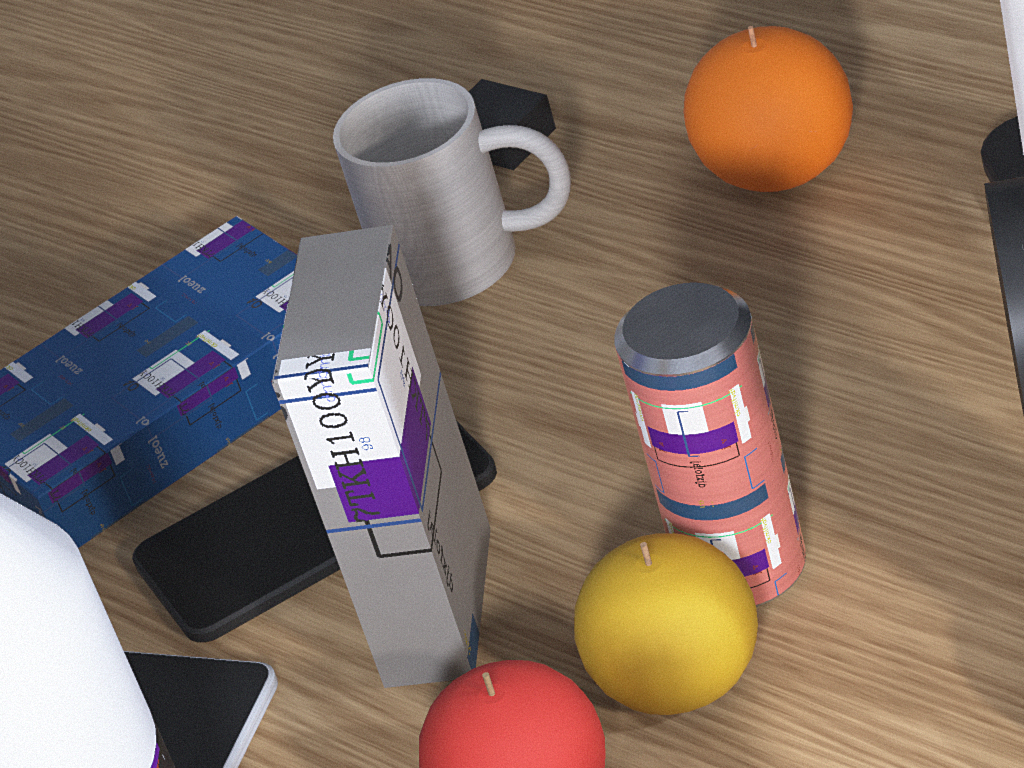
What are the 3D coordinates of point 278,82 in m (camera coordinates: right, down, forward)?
(-0.123, -0.159, 1.586)

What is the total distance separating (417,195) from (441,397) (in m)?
0.173

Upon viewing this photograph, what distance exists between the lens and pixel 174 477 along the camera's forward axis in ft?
4.434

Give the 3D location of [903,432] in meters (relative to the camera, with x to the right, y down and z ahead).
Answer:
(0.165, 0.020, 1.268)

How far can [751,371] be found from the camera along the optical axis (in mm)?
1142

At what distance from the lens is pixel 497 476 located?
130.6cm

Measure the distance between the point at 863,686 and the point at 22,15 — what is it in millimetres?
752

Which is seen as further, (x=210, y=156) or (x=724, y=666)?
(x=210, y=156)

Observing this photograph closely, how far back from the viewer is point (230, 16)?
1648 mm

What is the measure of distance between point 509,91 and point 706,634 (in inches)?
17.13

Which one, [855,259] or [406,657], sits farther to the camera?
[855,259]

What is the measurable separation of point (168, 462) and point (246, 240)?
0.129 m

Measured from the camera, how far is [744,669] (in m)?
1.160

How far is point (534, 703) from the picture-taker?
110.8 centimetres

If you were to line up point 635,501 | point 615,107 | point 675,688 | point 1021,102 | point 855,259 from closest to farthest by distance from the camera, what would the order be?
point 1021,102, point 675,688, point 635,501, point 855,259, point 615,107

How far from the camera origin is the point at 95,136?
1.587 m

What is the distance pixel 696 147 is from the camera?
1.397 meters
